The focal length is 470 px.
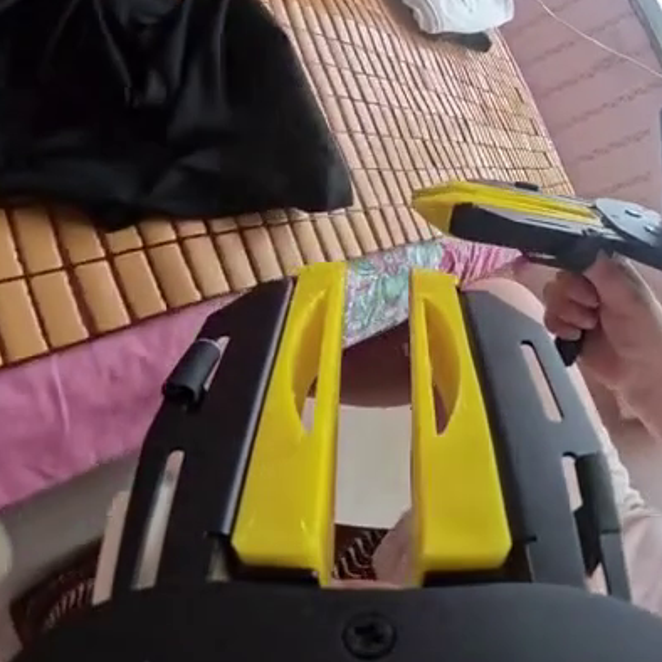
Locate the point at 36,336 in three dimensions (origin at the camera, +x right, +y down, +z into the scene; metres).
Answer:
(-0.153, 0.007, 0.222)

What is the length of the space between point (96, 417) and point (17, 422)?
4.5cm

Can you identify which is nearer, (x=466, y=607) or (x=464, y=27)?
(x=466, y=607)

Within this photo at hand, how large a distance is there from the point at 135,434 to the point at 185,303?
0.276ft

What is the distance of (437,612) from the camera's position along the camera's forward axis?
0.173 feet

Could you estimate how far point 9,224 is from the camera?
0.219m

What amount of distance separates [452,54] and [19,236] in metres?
0.722

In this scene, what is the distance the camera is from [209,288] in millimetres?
300

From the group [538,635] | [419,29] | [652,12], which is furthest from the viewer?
[652,12]

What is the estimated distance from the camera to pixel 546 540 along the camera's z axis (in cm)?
6.3

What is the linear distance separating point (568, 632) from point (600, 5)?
1.742m

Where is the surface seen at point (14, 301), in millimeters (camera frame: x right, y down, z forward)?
(-164, -10, 217)

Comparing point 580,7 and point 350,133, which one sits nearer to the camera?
point 350,133

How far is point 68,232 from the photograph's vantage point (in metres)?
0.243

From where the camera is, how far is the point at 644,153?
1233 millimetres

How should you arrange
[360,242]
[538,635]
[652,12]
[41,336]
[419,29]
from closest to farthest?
1. [538,635]
2. [41,336]
3. [360,242]
4. [419,29]
5. [652,12]

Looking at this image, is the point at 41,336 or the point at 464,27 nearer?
the point at 41,336

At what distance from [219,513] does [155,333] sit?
22.1 centimetres

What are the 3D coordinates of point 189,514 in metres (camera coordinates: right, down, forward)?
(-0.023, 0.029, 0.071)

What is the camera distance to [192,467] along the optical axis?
0.253 ft

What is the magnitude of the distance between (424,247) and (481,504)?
43.0 centimetres

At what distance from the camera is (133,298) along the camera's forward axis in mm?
264

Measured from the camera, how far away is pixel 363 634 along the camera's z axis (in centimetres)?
5.5
